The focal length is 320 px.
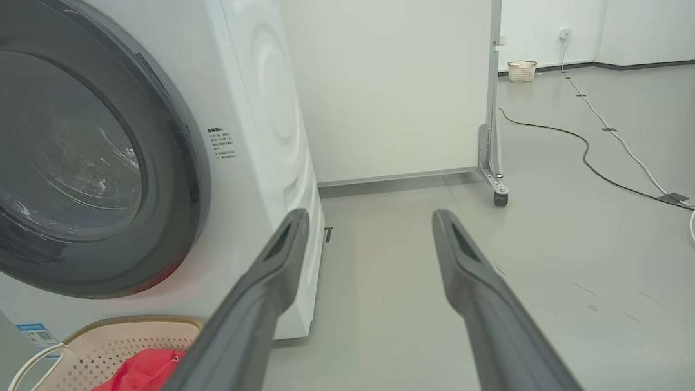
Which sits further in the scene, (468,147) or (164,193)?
(468,147)

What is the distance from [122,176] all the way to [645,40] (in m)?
2.836

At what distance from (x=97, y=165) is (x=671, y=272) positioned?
3.239 feet

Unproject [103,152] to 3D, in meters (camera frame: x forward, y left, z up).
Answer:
(0.434, 0.329, 0.058)

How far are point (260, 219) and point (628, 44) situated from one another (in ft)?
8.768

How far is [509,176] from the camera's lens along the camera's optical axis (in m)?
1.017

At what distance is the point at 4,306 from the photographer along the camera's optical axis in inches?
20.63

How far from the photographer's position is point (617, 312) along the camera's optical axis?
499mm

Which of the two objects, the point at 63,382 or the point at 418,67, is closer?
the point at 63,382

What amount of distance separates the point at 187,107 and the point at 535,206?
2.762ft

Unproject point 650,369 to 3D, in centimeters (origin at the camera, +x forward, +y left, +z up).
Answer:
(40.3, -43.3, -24.8)

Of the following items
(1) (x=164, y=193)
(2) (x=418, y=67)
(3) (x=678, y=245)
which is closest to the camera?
(1) (x=164, y=193)

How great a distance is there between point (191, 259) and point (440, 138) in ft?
2.362

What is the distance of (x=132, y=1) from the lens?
13.24 inches

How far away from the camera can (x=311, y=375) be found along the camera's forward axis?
49.7 cm

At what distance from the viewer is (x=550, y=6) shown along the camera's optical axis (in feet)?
7.195

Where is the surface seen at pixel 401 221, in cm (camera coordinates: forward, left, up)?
(88.2, -15.3, -7.4)

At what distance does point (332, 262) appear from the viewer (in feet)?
2.517

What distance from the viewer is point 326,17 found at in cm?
80.8

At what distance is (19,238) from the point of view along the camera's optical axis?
17.81 inches

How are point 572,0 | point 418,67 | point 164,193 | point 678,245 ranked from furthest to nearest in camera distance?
point 572,0 → point 418,67 → point 678,245 → point 164,193

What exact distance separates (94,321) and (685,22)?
3099 millimetres

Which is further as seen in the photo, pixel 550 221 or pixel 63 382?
pixel 550 221
